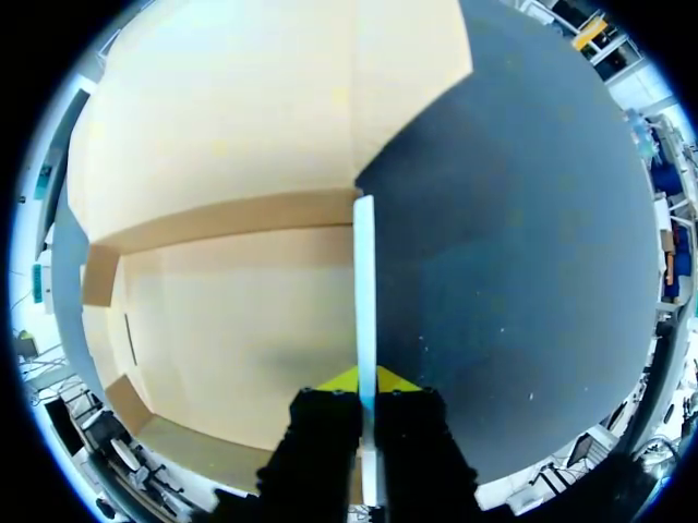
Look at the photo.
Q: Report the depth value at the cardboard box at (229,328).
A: 10.5 cm.
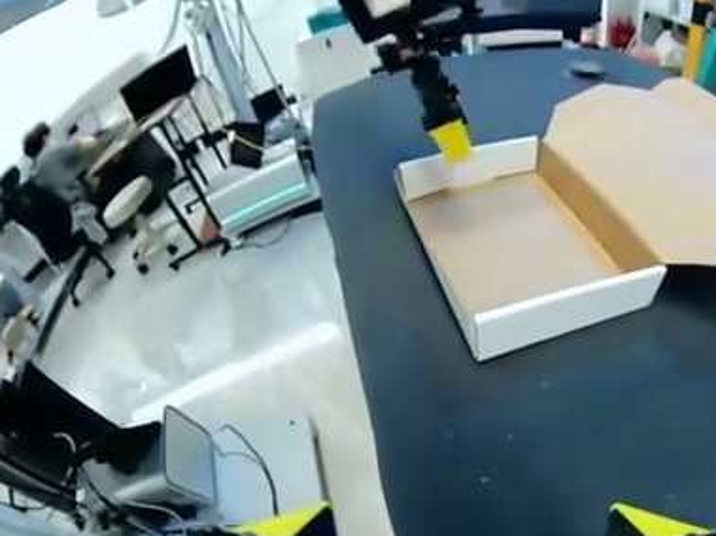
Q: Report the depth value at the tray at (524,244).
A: 30.3 cm.
